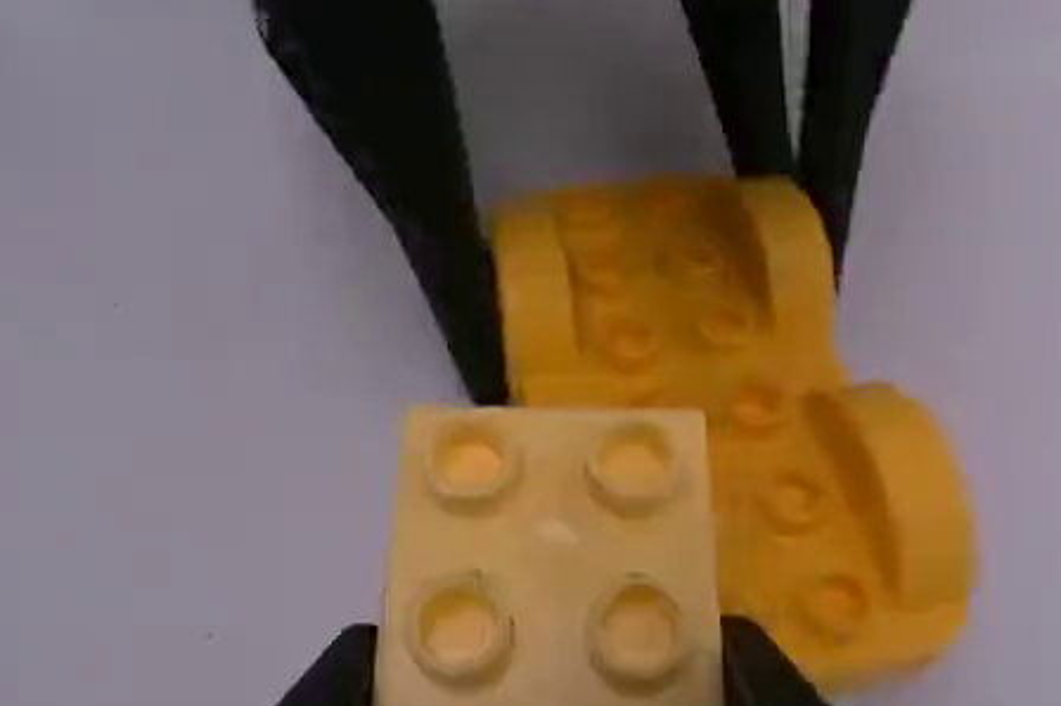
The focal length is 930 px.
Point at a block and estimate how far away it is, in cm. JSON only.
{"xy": [678, 292], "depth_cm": 15.9}
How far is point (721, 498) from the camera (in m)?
0.137
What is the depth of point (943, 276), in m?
0.186
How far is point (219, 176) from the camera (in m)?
0.203
